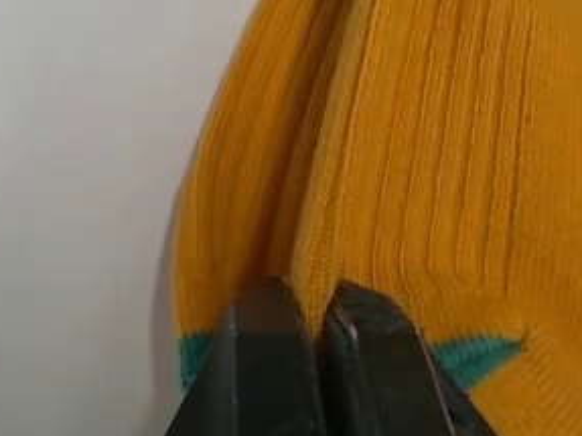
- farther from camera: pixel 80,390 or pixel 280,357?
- Pixel 80,390 is further away.
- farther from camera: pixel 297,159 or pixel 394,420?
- Pixel 297,159 is further away.
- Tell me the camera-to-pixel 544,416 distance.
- Close to 0.105 metres.
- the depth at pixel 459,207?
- Close to 0.110 metres.
